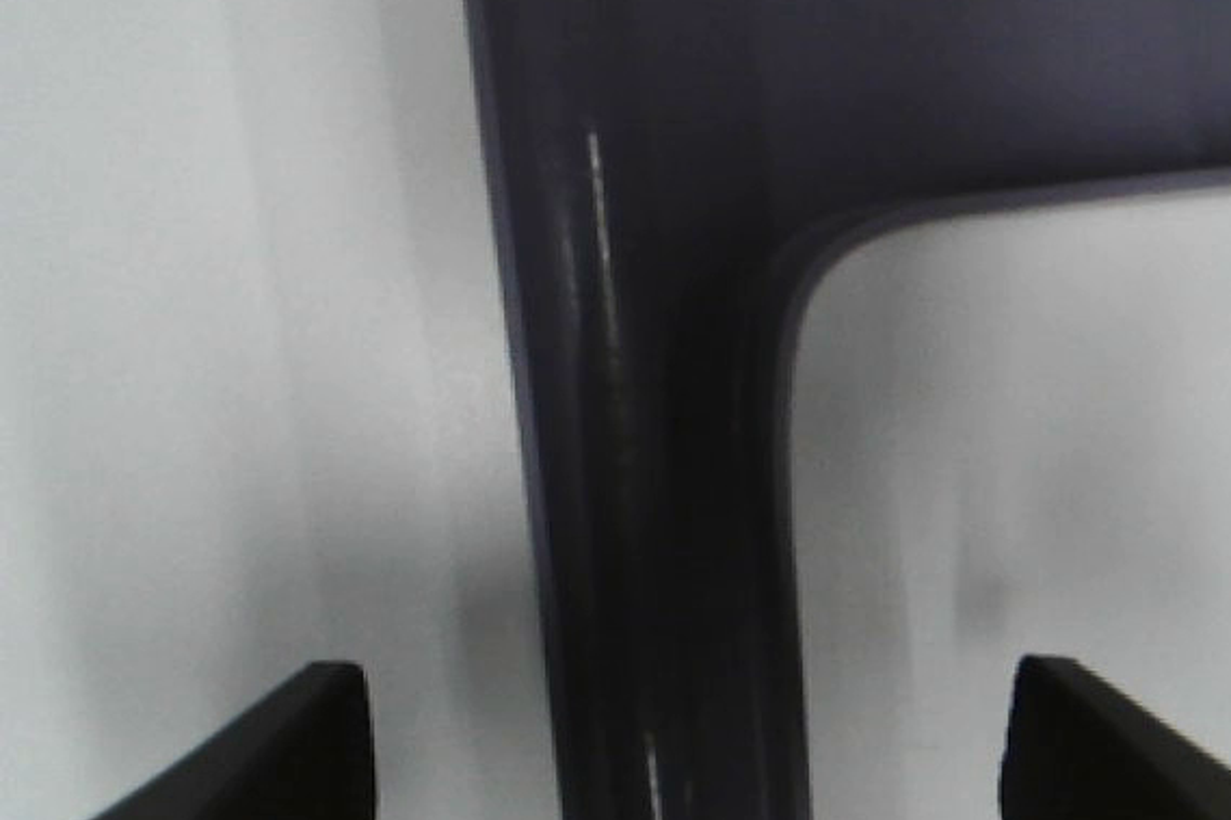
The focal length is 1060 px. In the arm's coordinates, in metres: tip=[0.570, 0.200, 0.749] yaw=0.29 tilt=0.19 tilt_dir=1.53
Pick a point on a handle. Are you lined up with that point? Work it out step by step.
Handle: at (650, 524)
Where the gripper would land: (676, 675)
Offset right in the picture: about -0.003 m
Offset up in the picture: about 0.020 m
Picture right, in the arm's axes = (cos(yaw), sin(yaw)) = (cos(0.29), sin(0.29)) = (0.958, 0.286)
Picture up, in the arm's axes = (-sin(yaw), cos(yaw)) = (-0.286, 0.958)
Move = offset right * picture right + offset up * picture up = -0.003 * (0.958, 0.286) + 0.020 * (-0.286, 0.958) = (-0.009, 0.018) m
Target = tip + move = (0.570, 0.200) + (-0.009, 0.018) = (0.561, 0.218) m
Length of the move = sqrt((-0.009)^2 + 0.018^2) = 0.02012 m
Lined up (within 0.02 m)? 0.02012 >= 0.02, so no
